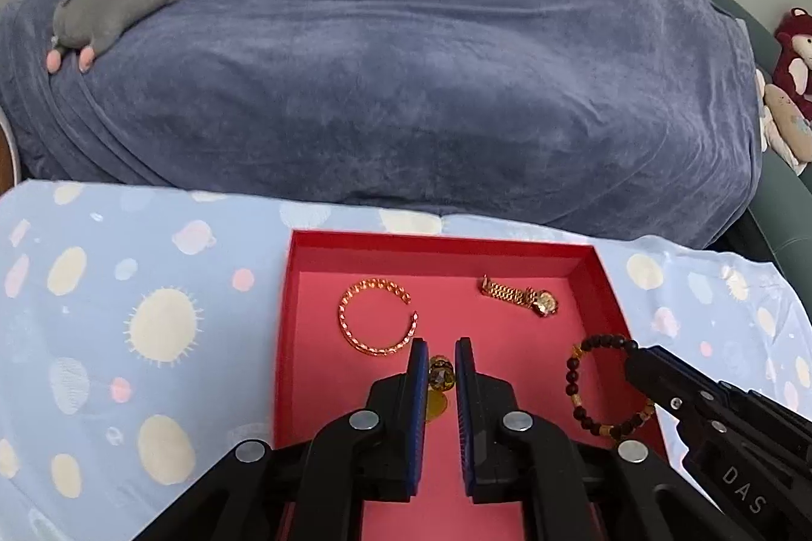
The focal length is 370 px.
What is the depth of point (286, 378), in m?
0.20
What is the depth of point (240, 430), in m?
0.19
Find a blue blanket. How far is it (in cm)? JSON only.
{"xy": [410, 58], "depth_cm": 63.1}
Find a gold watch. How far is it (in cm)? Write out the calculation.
Position in the image: (522, 295)
Opposite edges: (481, 280), (557, 309)
Size in the image = sqrt((557 - 481)**2 + (309 - 280)**2) = 81 px
Real size ~ 6.8 cm
Distance = focal length * real size / size in the image = 370 * 6.8 / 81 = 31.1 cm
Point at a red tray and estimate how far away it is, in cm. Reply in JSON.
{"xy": [440, 244], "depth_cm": 26.6}
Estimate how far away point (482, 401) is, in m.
0.09
